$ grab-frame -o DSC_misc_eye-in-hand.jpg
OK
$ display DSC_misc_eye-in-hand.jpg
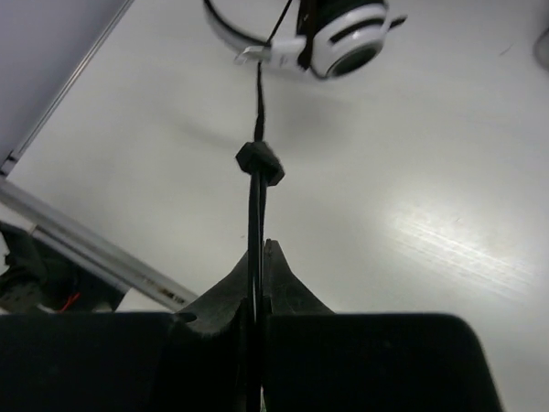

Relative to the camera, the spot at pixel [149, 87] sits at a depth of 61.5 centimetres.
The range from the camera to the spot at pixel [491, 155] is 47.5 centimetres.
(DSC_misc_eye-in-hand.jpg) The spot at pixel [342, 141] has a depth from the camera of 52.0 centimetres.
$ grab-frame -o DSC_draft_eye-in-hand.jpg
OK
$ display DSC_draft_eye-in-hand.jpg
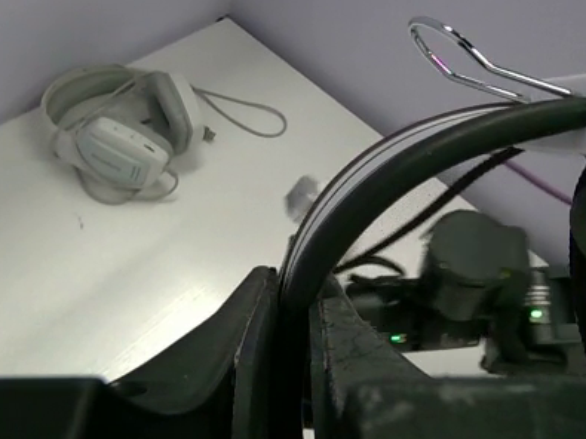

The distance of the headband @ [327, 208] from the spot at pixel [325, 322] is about 2.7 centimetres.
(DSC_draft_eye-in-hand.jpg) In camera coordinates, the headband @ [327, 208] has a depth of 12.1 centimetres.
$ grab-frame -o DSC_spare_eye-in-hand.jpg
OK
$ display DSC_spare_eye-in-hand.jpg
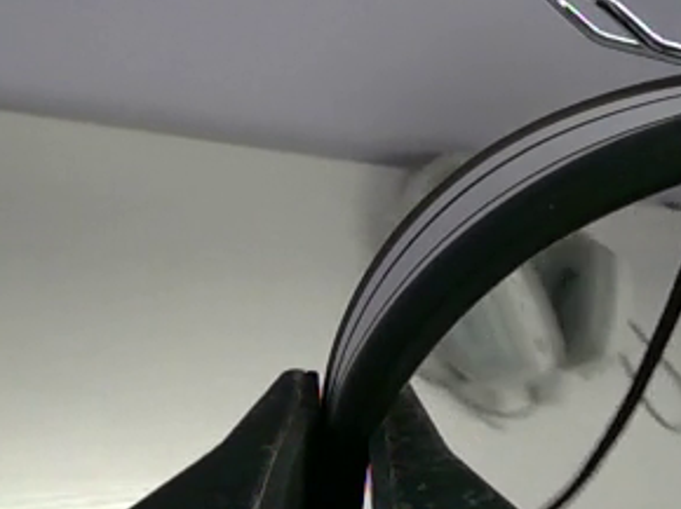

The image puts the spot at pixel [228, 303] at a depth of 63.7 centimetres.
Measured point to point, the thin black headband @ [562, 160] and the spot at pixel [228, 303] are 54.1 centimetres apart.
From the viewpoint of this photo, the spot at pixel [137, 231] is 63.0 centimetres away.
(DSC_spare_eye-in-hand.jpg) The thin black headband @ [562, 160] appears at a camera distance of 10.8 centimetres.
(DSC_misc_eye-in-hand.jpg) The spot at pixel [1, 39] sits 59.0 centimetres from the camera.
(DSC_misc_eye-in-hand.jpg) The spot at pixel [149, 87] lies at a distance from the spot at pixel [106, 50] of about 13.5 centimetres.
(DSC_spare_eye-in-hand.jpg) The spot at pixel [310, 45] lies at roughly 63.7 centimetres from the camera.
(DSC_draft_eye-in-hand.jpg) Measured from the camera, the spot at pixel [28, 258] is 67.8 centimetres away.
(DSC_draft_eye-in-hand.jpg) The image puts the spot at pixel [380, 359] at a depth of 8.6 centimetres.
